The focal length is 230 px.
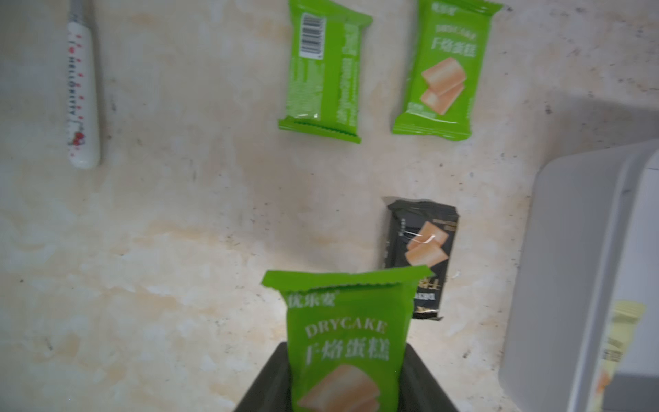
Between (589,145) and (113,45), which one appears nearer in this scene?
(113,45)

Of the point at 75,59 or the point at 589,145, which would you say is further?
the point at 589,145

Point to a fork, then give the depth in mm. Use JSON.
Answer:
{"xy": [83, 89], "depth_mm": 144}

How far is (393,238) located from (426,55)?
11.5 cm

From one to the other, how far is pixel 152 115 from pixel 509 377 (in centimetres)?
30.9

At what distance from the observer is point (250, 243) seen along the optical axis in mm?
165

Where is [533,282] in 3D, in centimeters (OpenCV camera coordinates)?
(14.2, 4.7, 16.3)

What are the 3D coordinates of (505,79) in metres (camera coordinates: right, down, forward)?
(0.123, -0.088, 0.165)

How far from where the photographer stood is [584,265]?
0.132 m

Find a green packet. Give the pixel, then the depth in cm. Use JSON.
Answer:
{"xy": [348, 342], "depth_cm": 6.7}

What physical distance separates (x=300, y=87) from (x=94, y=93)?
133mm

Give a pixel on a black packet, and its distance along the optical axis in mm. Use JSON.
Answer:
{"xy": [420, 250], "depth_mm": 160}

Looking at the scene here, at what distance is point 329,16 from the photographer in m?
0.145

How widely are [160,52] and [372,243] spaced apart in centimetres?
18.8

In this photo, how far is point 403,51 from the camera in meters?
0.161

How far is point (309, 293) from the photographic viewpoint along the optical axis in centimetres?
6.8

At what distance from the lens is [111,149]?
0.510 ft

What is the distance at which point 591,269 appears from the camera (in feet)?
0.423

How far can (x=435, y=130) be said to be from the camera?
0.521ft
